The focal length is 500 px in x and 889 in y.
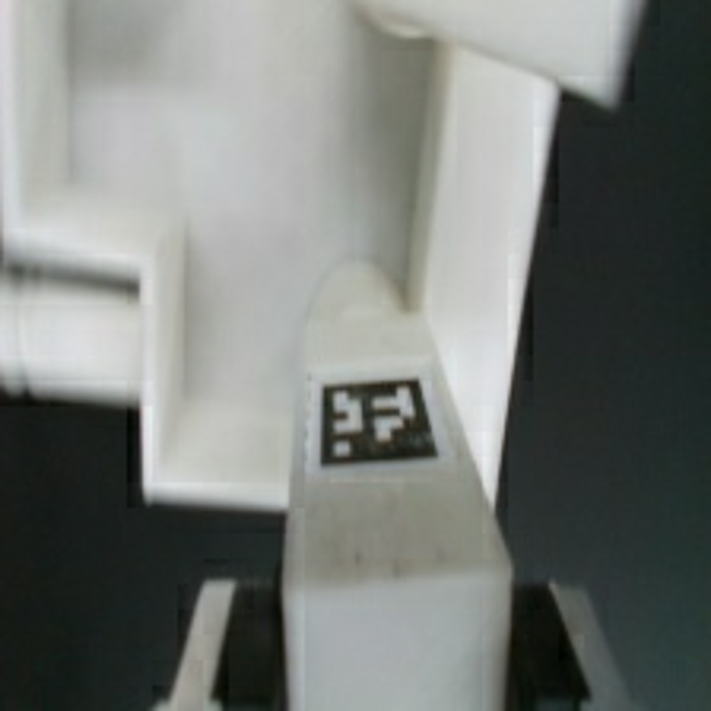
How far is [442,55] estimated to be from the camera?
4.67 inches

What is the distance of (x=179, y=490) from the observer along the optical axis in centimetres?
13.0

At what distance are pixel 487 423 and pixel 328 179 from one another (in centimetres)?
5.9

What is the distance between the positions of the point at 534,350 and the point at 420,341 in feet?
0.237

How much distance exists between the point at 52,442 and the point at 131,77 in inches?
2.76

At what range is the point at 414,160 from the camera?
0.470 feet

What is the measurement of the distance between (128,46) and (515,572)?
0.497ft

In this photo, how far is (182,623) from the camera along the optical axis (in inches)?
6.75

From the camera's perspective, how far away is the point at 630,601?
179mm

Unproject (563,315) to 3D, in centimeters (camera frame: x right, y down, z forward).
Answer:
(6.3, -0.6, 15.7)

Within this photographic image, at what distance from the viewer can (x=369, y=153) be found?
0.143m

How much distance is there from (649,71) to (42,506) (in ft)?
0.653

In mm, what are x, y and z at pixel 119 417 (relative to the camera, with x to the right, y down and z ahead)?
(-75, 12, 156)

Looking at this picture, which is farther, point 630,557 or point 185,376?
point 630,557

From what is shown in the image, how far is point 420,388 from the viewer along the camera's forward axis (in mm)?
91

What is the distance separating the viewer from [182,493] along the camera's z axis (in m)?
0.130

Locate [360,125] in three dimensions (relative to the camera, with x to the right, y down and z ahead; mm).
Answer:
(0, -36, 141)

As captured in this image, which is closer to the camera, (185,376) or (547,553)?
(185,376)

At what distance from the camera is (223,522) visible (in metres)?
0.165

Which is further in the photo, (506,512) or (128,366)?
(506,512)

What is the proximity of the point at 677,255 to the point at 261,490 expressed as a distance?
0.132 metres
